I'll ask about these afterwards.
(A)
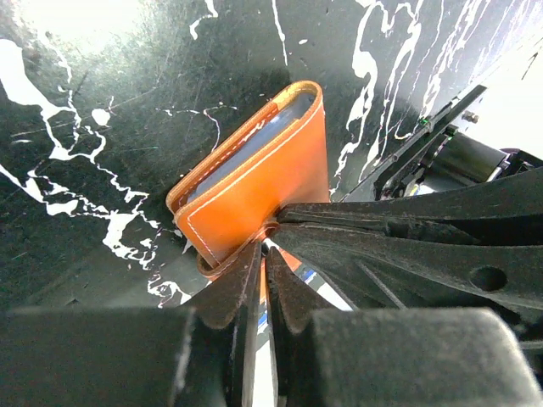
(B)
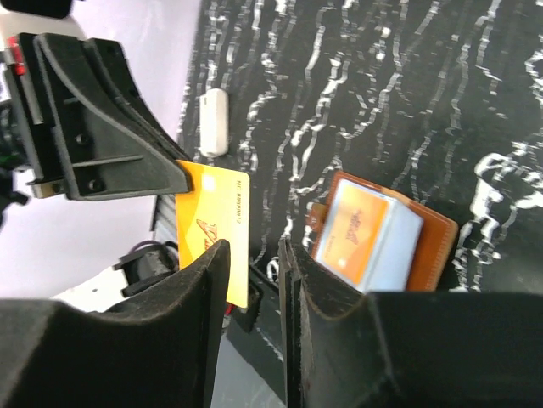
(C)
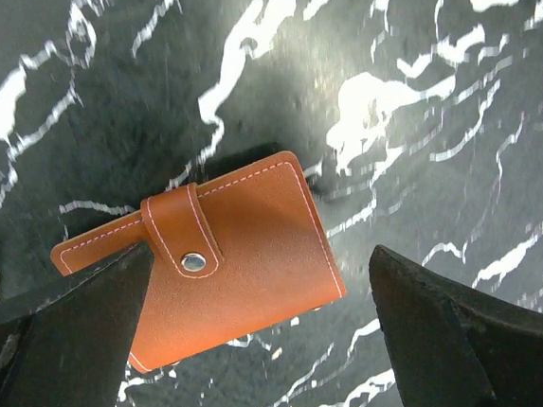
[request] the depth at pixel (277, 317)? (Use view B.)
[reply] ~42.6 centimeters
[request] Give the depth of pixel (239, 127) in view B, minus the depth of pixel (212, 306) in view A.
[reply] 42.8 centimeters
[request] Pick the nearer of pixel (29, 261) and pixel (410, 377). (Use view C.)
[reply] pixel (410, 377)
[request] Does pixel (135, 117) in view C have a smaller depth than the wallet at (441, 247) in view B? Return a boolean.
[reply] true
